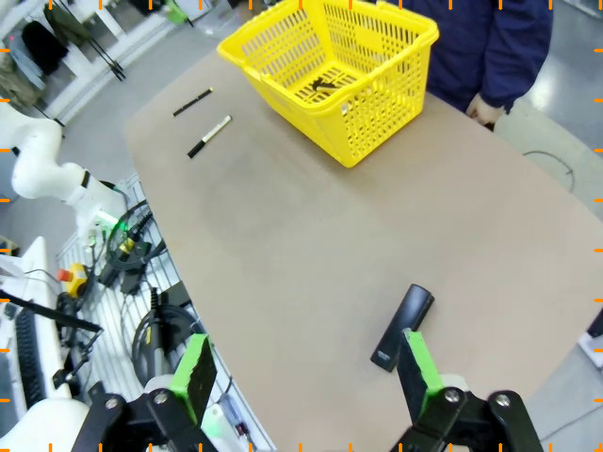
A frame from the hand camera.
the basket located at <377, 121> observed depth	513 mm.
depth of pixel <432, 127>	566 mm.
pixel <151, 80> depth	3089 mm.
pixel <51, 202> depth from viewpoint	2858 mm.
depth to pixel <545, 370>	346 mm.
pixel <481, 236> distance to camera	457 mm.
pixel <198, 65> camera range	968 mm.
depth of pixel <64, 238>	2466 mm.
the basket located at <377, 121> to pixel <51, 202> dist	3577 mm.
